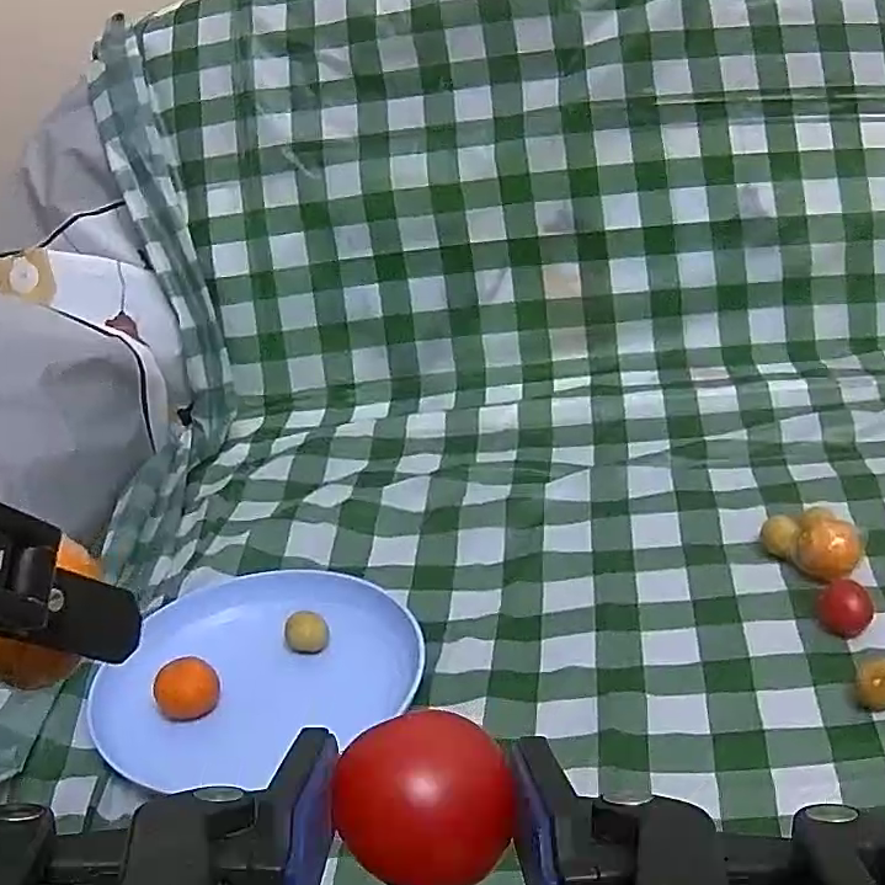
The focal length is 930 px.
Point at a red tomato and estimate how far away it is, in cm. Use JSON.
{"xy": [425, 801], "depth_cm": 11.9}
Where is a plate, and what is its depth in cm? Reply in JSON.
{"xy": [367, 664], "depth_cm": 52.6}
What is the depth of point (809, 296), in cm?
74.2
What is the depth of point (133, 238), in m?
0.80
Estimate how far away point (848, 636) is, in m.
0.48
